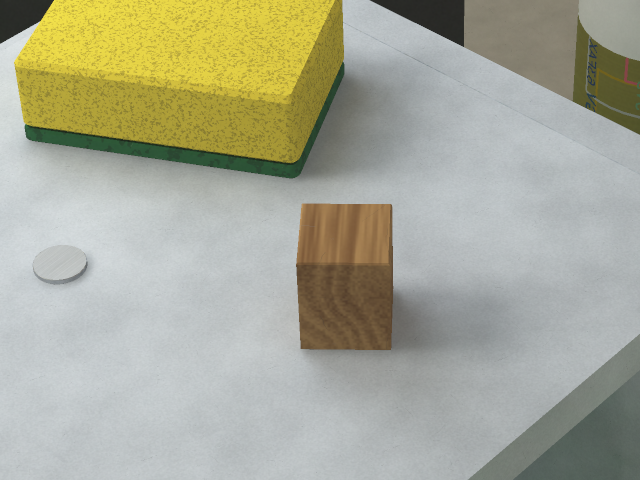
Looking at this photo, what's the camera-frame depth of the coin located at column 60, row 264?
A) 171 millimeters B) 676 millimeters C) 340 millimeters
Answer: B) 676 millimeters
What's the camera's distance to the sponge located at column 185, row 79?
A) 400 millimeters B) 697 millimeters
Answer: B) 697 millimeters
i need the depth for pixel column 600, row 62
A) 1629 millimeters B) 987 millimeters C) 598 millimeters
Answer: B) 987 millimeters
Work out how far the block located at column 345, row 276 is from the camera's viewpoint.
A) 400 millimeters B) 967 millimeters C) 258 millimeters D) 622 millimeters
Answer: D) 622 millimeters
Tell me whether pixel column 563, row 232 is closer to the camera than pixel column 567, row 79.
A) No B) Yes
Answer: B) Yes
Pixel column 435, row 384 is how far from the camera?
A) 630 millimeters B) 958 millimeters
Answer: A) 630 millimeters
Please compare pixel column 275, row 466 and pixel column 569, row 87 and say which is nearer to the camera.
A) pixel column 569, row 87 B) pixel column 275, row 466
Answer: B) pixel column 275, row 466
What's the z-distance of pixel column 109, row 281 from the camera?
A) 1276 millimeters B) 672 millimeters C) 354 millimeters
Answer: B) 672 millimeters
